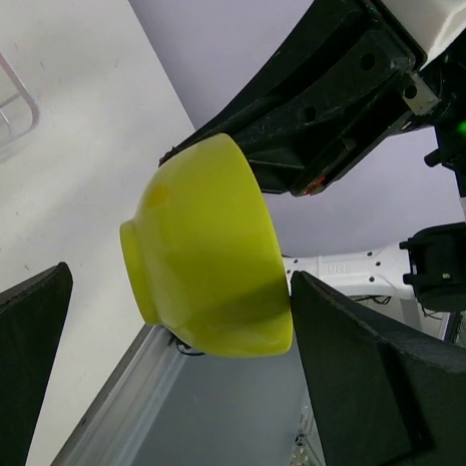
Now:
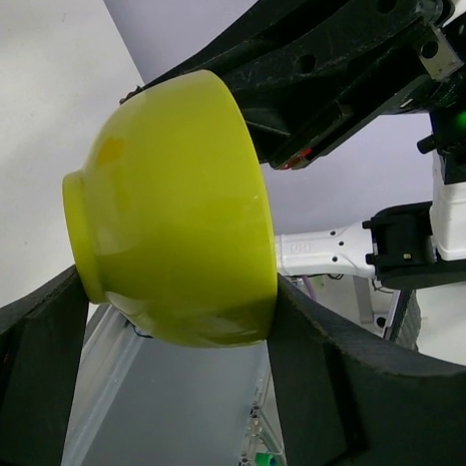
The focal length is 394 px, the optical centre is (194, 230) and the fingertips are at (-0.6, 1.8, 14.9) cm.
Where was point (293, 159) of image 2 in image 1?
[310, 187]
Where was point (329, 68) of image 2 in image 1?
[327, 116]
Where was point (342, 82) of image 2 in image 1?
[342, 123]
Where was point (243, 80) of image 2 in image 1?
[258, 133]
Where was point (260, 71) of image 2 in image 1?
[271, 124]
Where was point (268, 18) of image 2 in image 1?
[272, 80]
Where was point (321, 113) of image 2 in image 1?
[328, 148]
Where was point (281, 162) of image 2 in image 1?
[300, 190]
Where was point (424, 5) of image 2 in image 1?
[397, 62]
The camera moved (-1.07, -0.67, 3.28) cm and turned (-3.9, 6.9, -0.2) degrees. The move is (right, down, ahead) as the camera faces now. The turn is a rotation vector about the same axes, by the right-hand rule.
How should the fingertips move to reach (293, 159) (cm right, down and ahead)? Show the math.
In image 1: (310, 187)
Lens distortion: small
Corrected for the turn = (310, 187) rotated by (3.9, -6.9, 0.2) degrees = (261, 161)
Shift in x = 261 − 293 = -32 px
Pixels from centre = 261 − 194 = 67 px
Depth = (focal length × move right − pixels from centre × move ahead) ÷ shift = (394 × (-1.07) − 67 × 3.28) ÷ (-32) = (-421.58 − 219.76) ÷ (-32) = -641.34 ÷ (-32) = 20.0 cm
Right of the camera = (x − centre x) × depth ÷ focal length = (293 − 194) × 20.0 ÷ 394 = 5.0 cm
Down from the camera = (y − centre y) × depth ÷ focal length = (159 − 230) × 20.0 ÷ 394 = -3.6 cm
Offset = (right, down, depth) − fingertips = (5.0, -3.6, 20.0) − (-0.6, 1.8, 14.9) = (5.6, -5.4, 5.1) cm
Between the fingers? no
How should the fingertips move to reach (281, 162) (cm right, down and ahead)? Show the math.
In image 1: (300, 190)
Lens distortion: small
Corrected for the turn = (300, 190) rotated by (3.9, -6.9, 0.2) degrees = (251, 164)
Shift in x = 251 − 281 = -30 px
Pixels from centre = 251 − 194 = 57 px
Depth = (focal length × move right − pixels from centre × move ahead) ÷ shift = (394 × (-1.07) − 57 × 3.28) ÷ (-30) = (-421.58 − 186.96) ÷ (-30) = -608.54 ÷ (-30) = 20.3 cm
Right of the camera = (x − centre x) × depth ÷ focal length = (281 − 194) × 20.3 ÷ 394 = 4.5 cm
Down from the camera = (y − centre y) × depth ÷ focal length = (162 − 230) × 20.3 ÷ 394 = -3.5 cm
Offset = (right, down, depth) − fingertips = (4.5, -3.5, 20.3) − (-0.6, 1.8, 14.9) = (5.1, -5.3, 5.4) cm
Between the fingers? no
